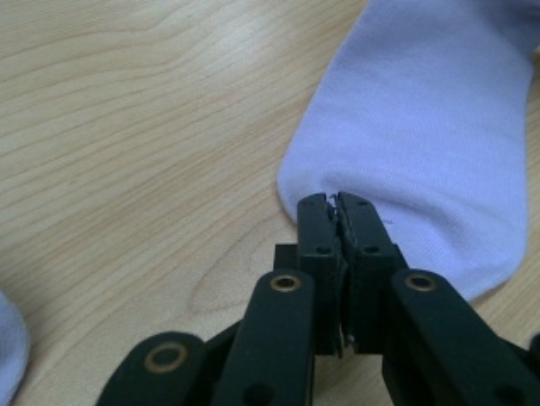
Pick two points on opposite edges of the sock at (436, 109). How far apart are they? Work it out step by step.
Actual size ≈ 8.0 cm
Edges: (328, 69), (523, 142)
Size in the image = √((523 - 328)² + (142 - 69)²) = 208 px
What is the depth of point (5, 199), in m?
0.115
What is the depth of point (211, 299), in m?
0.104
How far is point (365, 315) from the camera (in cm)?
7.5
